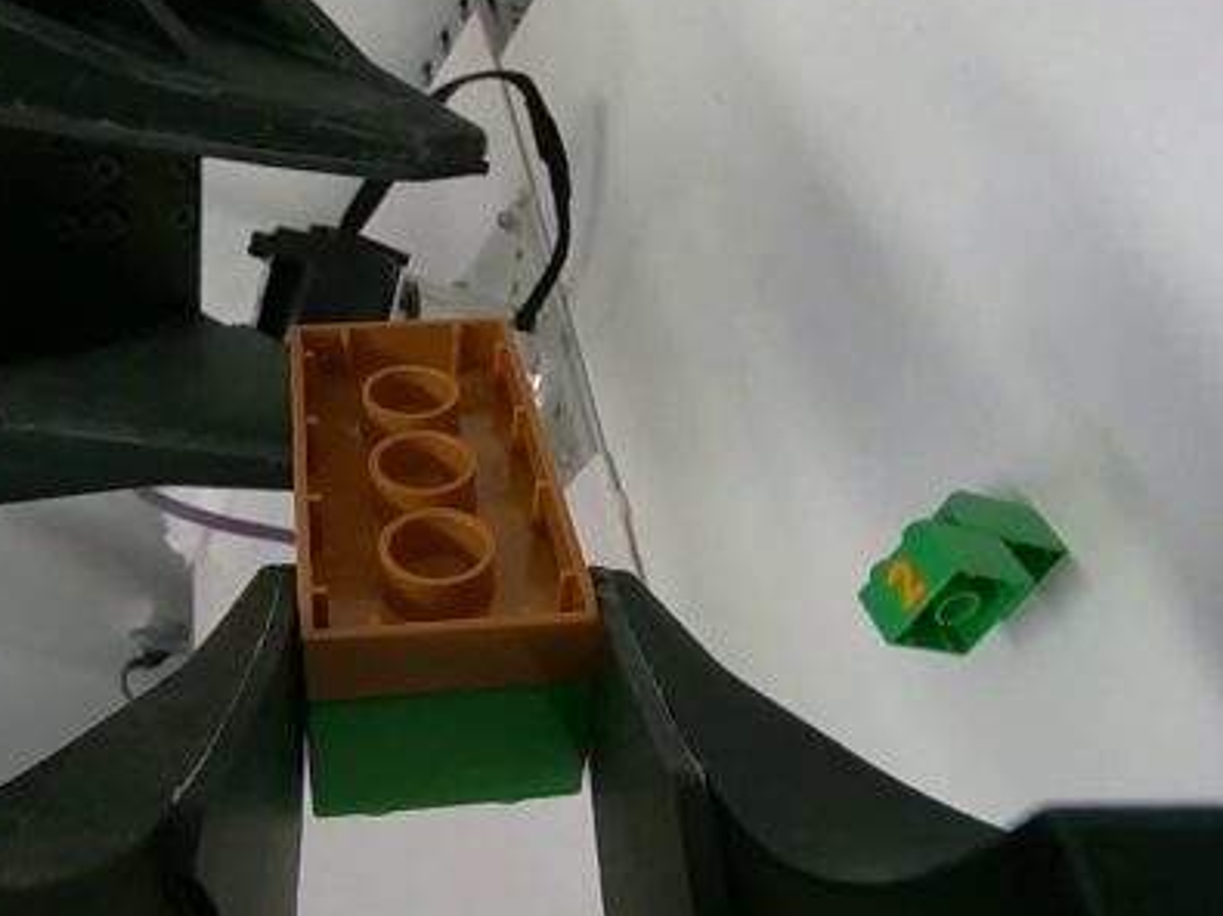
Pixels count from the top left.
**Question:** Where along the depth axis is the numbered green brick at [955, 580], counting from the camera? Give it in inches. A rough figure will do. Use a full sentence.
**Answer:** In camera coordinates, the numbered green brick at [955, 580] has a depth of 13 inches.

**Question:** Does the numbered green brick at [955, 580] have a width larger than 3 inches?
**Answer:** no

